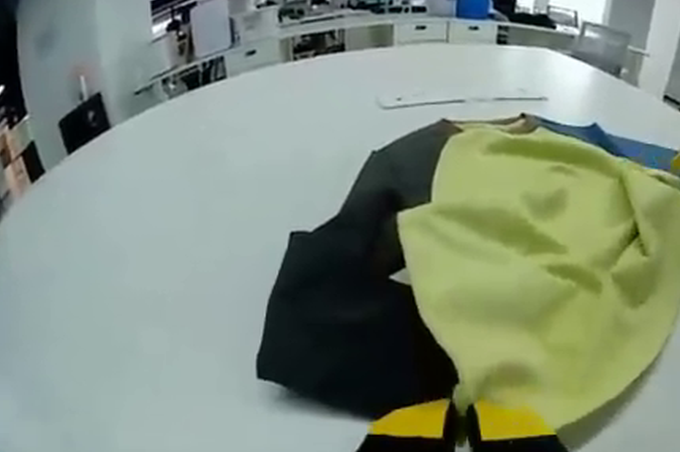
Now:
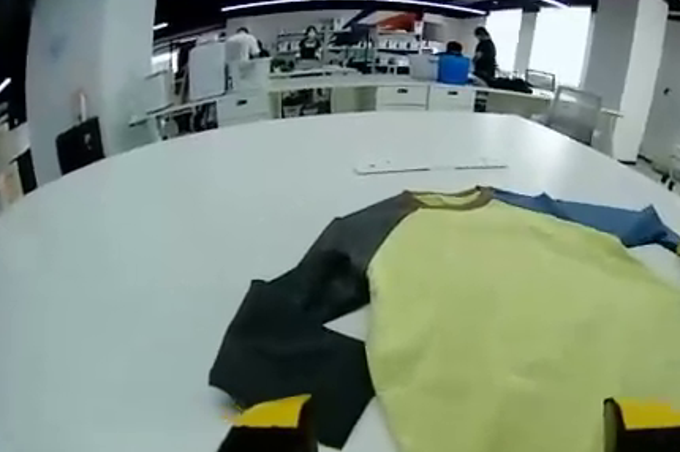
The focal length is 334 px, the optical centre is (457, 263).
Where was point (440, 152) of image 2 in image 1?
[472, 82]
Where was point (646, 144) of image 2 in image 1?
[672, 86]
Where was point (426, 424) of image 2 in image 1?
hidden
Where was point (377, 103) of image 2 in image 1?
[394, 41]
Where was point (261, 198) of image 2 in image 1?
[278, 138]
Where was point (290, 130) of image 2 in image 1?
[306, 71]
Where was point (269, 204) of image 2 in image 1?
[287, 144]
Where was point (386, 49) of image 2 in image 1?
out of view
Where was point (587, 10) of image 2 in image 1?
out of view
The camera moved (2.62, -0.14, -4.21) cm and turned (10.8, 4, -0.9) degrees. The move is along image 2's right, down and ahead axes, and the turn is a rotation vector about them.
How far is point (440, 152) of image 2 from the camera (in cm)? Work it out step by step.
Match in image 1: (472, 82)
Lens distortion: too large to triangulate
Estimated depth ~ 66.4 cm
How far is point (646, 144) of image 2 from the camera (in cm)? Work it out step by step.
Match in image 1: (672, 86)
Lens distortion: too large to triangulate
Estimated depth ~ 451.7 cm
